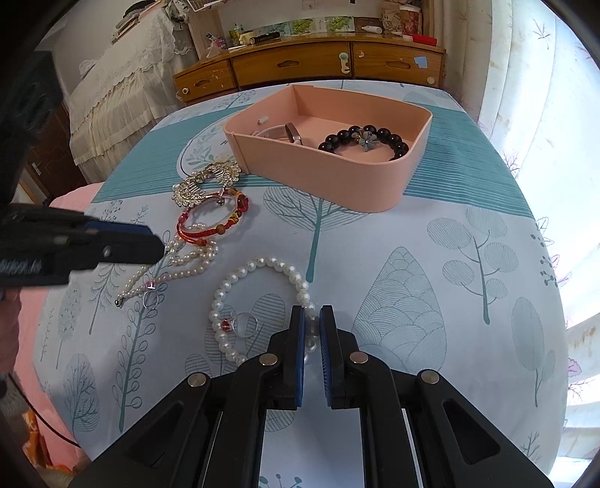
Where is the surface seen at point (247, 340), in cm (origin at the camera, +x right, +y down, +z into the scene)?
(-3.7, 4.9, 12.9)

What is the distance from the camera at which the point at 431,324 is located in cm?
11.8

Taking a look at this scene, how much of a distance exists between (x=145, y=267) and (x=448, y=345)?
24.1 centimetres

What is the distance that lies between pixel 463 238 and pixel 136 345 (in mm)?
264

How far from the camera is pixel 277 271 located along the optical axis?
0.15 m

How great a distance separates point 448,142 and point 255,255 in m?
0.24

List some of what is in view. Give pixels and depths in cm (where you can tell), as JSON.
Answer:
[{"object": "table", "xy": [468, 270], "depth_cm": 13.0}, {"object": "red charm", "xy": [226, 324], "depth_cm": 13.2}, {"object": "black bead bracelet", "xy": [365, 140]}, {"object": "pink tray", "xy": [378, 187], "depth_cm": 14.3}, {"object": "pearl bracelet", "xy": [240, 271]}]

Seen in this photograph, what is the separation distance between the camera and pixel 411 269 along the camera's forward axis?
0.453ft

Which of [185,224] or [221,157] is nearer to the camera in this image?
[185,224]

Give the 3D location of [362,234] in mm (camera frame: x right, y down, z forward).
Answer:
(37, -17, 157)

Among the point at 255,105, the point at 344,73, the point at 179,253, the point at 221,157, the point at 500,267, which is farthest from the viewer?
the point at 344,73

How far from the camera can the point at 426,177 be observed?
0.18 metres

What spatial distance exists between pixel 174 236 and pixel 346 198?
15.3 cm

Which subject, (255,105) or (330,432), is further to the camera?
(255,105)

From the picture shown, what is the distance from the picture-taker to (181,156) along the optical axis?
0.27 m

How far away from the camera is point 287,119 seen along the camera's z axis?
0.25m

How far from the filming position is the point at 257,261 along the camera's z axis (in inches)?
6.14

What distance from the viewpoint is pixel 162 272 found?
16.5 centimetres
